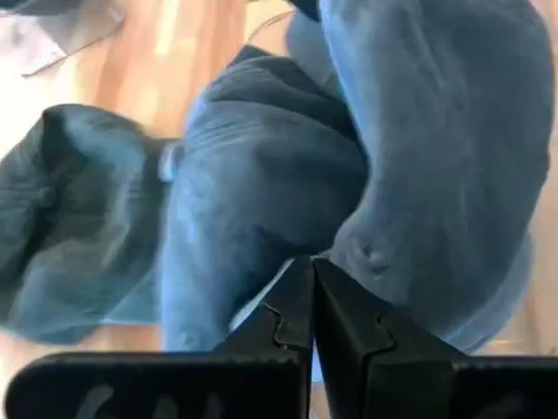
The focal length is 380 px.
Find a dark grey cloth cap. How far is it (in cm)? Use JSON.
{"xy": [61, 244], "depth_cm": 28.6}
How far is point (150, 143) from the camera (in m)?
0.296
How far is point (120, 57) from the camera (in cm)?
42.7
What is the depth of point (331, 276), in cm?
9.1
